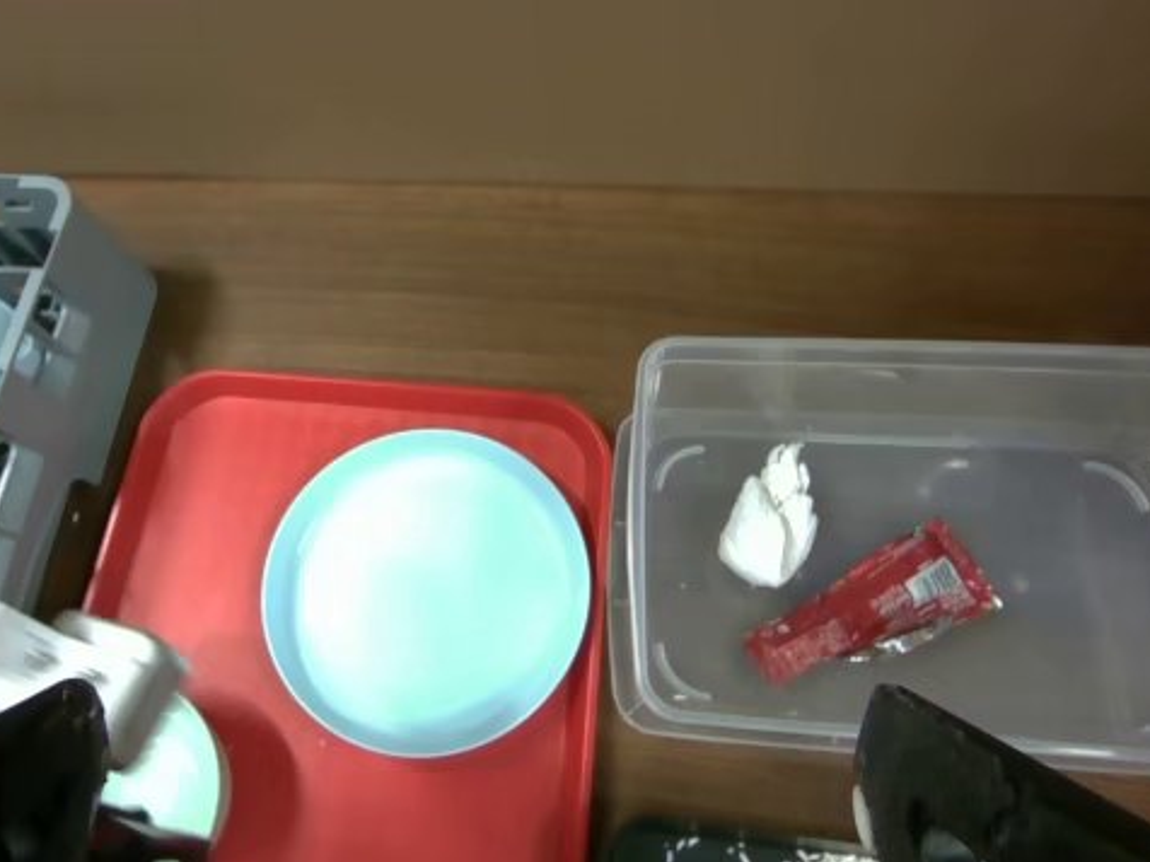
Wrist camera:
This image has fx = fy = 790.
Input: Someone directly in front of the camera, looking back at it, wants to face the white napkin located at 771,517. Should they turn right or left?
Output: left
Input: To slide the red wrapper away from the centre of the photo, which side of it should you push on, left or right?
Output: left
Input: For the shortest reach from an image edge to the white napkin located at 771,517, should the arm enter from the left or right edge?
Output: right
